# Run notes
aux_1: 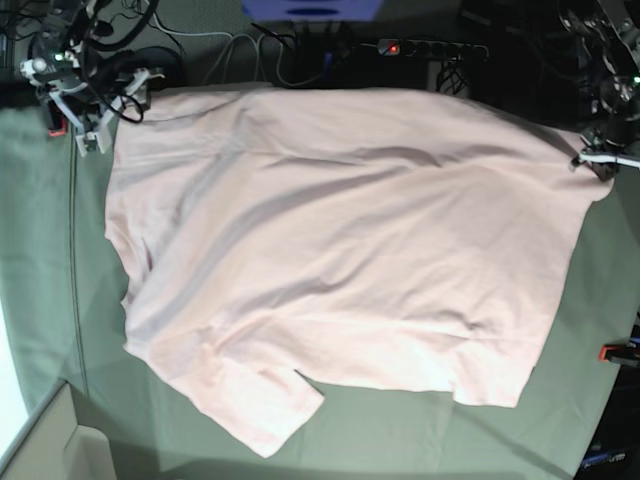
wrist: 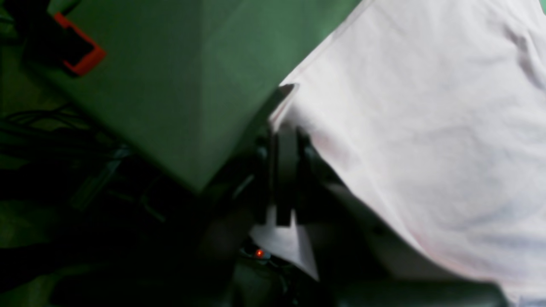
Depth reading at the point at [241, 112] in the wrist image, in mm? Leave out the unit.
199
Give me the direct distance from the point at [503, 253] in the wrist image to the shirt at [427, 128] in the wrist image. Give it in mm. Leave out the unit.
134
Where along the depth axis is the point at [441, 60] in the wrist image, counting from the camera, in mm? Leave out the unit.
226
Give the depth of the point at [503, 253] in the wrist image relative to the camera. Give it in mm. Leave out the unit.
208
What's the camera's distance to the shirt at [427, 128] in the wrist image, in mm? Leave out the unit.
215
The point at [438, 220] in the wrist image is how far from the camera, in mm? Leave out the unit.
205
